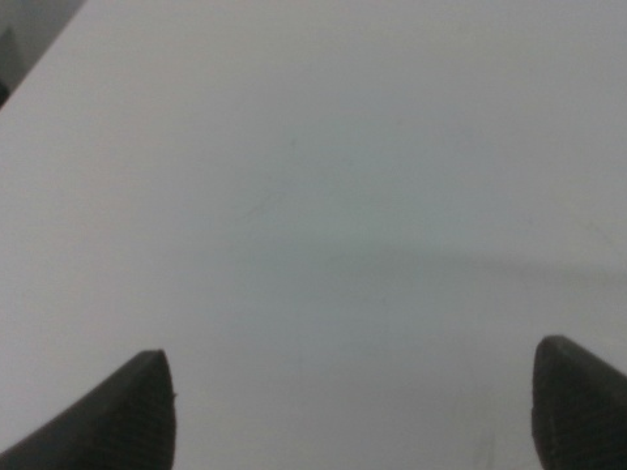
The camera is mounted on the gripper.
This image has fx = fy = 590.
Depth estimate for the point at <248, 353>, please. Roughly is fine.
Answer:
Approximately 26 centimetres.
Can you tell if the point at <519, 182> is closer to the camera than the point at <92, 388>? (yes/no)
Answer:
No.
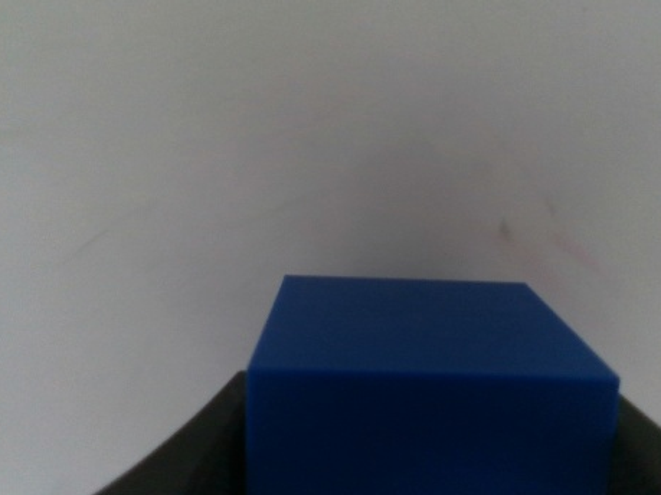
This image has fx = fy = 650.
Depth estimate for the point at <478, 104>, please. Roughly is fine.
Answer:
Approximately 18 centimetres.
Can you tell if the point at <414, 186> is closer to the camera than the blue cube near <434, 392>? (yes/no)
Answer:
No.
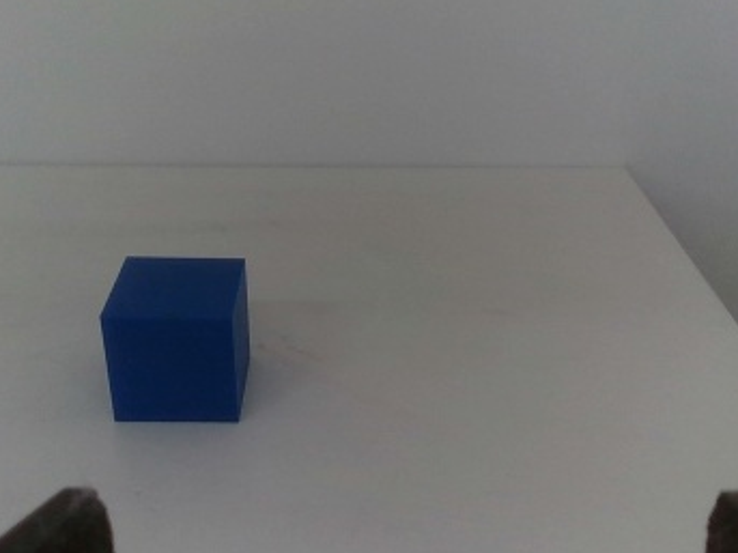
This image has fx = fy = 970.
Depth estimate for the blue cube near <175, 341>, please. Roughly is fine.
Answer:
Approximately 38 centimetres.
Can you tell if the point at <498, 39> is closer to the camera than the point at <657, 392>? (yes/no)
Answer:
No.
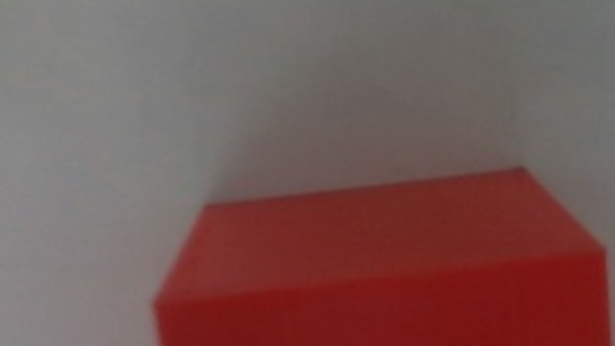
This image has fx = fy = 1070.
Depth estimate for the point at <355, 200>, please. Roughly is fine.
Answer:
Approximately 15 centimetres.
